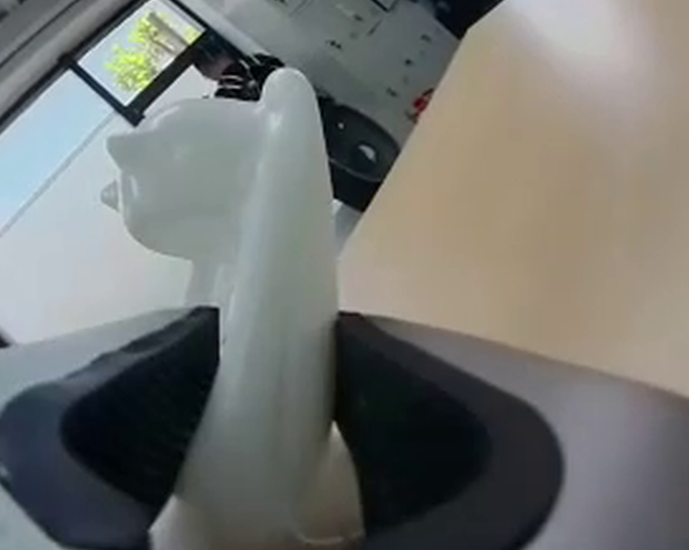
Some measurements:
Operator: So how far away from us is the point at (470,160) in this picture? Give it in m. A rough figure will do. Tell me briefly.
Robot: Close to 0.6 metres.
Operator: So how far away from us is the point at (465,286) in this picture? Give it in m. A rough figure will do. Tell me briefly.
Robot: Close to 0.5 metres.
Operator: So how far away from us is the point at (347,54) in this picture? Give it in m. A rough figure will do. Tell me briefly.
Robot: Close to 1.9 metres.
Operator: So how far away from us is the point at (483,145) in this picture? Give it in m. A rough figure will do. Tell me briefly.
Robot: Close to 0.6 metres.
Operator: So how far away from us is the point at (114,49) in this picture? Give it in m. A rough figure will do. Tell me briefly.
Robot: Close to 2.1 metres.
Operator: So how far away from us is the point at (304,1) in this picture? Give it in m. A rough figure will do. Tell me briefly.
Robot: Close to 1.8 metres.
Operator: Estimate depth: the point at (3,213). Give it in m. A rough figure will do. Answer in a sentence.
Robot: The camera is 1.9 metres from the point at (3,213).
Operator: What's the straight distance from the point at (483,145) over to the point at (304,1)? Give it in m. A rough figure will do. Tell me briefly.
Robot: Around 1.9 metres.
